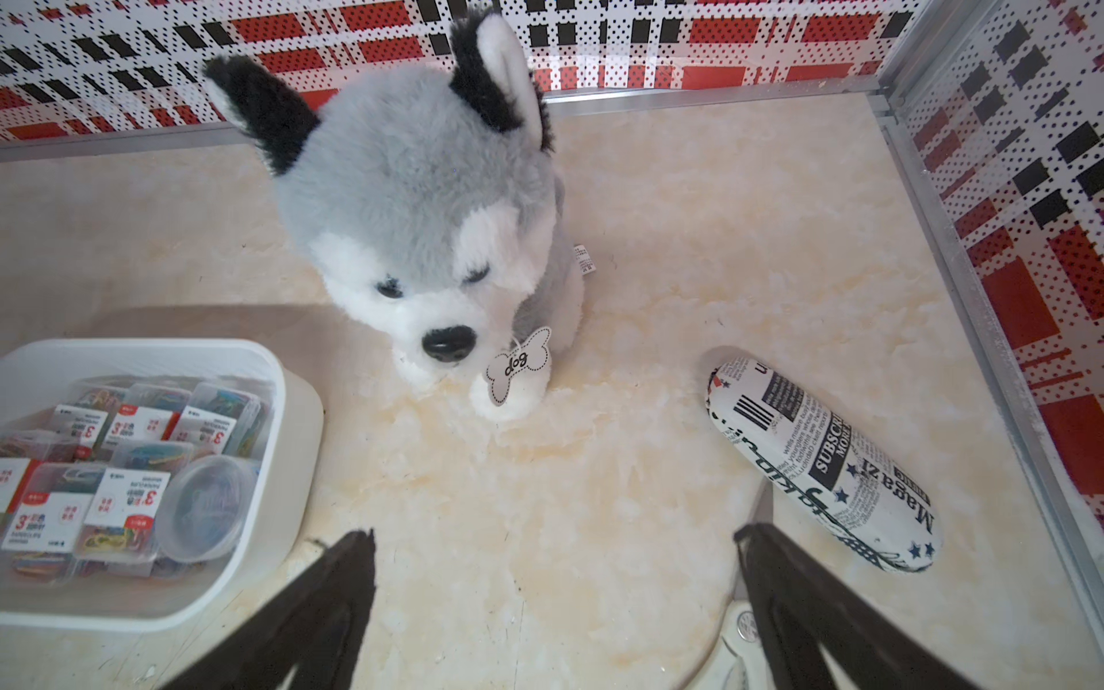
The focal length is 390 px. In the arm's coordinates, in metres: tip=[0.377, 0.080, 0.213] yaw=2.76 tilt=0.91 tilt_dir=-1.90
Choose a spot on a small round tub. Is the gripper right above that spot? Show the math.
Small round tub: pixel (199, 508)
Going straight down, the gripper lands at: (577, 544)
Gap right in the image ≈ -0.272 m
Gap up in the image ≈ 0.019 m
Image right, in the arm's axes = (cos(yaw), sin(yaw)) = (cos(2.76), sin(2.76)) = (-0.928, 0.372)
Image up, in the arm's axes = (-sin(yaw), cos(yaw)) = (-0.372, -0.928)
Move = gap right × image right + gap up × image up = -0.272 × (-0.928, 0.372) + 0.019 × (-0.372, -0.928) = (0.245, -0.119) m
New position = tip + move = (0.377, 0.080) + (0.245, -0.119) = (0.622, -0.039) m
Distance to move = √(0.245² + (-0.119)²) = 0.272 m
Lined up (within 0.02 m)? 0.272 ≥ 0.02, so no
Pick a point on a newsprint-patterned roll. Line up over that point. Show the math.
Newsprint-patterned roll: pixel (825, 467)
Going straight down, the gripper lands at: (577, 544)
Gap right in the image ≈ 0.163 m
Gap up in the image ≈ 0.044 m
Image right, in the arm's axes = (cos(yaw), sin(yaw)) = (cos(2.76), sin(2.76)) = (-0.928, 0.372)
Image up, in the arm's axes = (-sin(yaw), cos(yaw)) = (-0.372, -0.928)
Move = gap right × image right + gap up × image up = 0.163 × (-0.928, 0.372) + 0.044 × (-0.372, -0.928) = (-0.168, 0.020) m
New position = tip + move = (0.377, 0.080) + (-0.168, 0.020) = (0.209, 0.100) m
Distance to move = √((-0.168)² + 0.020²) = 0.169 m
Lined up before the move (within 0.02 m)? 0.169 ≥ 0.02, so no
